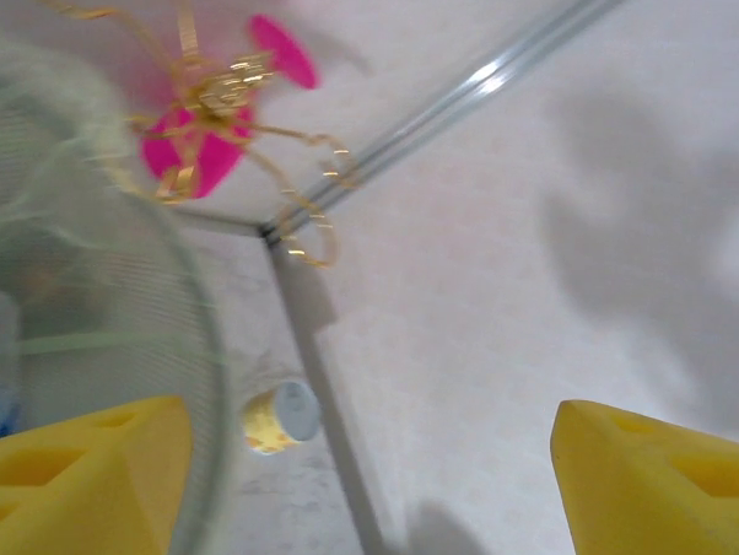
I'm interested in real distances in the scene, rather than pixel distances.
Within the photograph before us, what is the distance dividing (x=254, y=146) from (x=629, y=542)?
594 millimetres

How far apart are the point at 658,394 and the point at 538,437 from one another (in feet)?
0.467

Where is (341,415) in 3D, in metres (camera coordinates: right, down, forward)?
(-0.042, 0.211, 0.738)

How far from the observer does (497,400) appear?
608 millimetres

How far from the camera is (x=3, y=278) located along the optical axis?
0.262 metres

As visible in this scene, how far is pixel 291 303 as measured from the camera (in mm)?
772

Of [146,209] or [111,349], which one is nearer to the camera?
[146,209]

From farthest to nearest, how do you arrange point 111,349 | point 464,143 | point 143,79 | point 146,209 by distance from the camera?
point 464,143 → point 143,79 → point 111,349 → point 146,209

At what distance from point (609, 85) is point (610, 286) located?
23.3cm

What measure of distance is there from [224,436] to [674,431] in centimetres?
18.3

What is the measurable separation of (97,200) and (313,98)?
377 mm

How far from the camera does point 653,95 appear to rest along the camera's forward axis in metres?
0.525

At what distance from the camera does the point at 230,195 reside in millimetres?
676

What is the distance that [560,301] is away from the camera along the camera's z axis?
1.877 ft

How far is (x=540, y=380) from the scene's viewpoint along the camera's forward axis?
581 millimetres

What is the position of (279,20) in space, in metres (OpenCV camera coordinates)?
(-0.082, -0.234, 0.432)

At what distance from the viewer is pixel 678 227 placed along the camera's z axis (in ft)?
1.664

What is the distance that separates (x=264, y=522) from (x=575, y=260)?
466 mm

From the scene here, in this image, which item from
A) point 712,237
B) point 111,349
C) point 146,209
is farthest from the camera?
point 712,237

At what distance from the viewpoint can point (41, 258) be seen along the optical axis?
0.822ft

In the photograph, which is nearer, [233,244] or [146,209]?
[146,209]

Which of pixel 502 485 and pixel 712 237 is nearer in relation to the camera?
pixel 712 237

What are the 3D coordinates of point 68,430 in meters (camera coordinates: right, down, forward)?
(-0.048, 0.025, 0.076)
